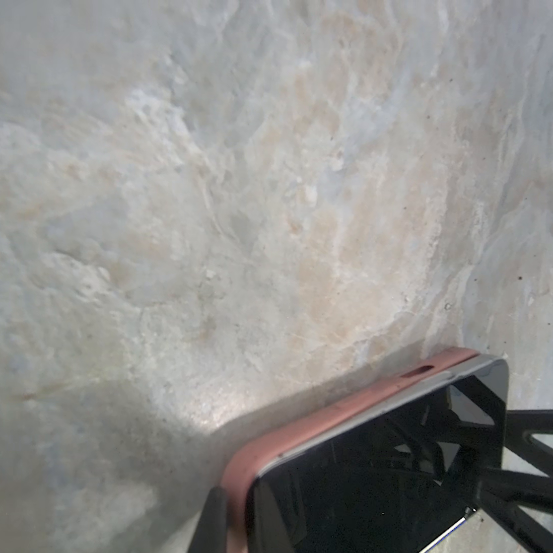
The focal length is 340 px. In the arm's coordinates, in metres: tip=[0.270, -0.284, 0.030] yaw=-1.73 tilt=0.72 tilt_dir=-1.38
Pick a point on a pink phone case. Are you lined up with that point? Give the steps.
Pink phone case: at (237, 523)
Spot straight below the gripper: (197, 468)
Offset right in the image ~ -0.002 m
Offset up in the image ~ -0.001 m
Image right, in the arm's axes = (cos(yaw), sin(yaw)) = (cos(-1.73), sin(-1.73)) = (-0.159, -0.987)
Image up, in the arm's axes = (-sin(yaw), cos(yaw)) = (0.987, -0.159)
Move = offset right * image right + offset up * image up = -0.002 * (-0.159, -0.987) + (-0.001) * (0.987, -0.159) = (-0.001, 0.002) m
Goal = tip + move = (0.270, -0.284) + (-0.001, 0.002) = (0.269, -0.282) m
Distance to move = sqrt((-0.001)**2 + 0.002**2) = 0.002 m
Lined up (within 0.02 m)? 0.002 < 0.02, so yes
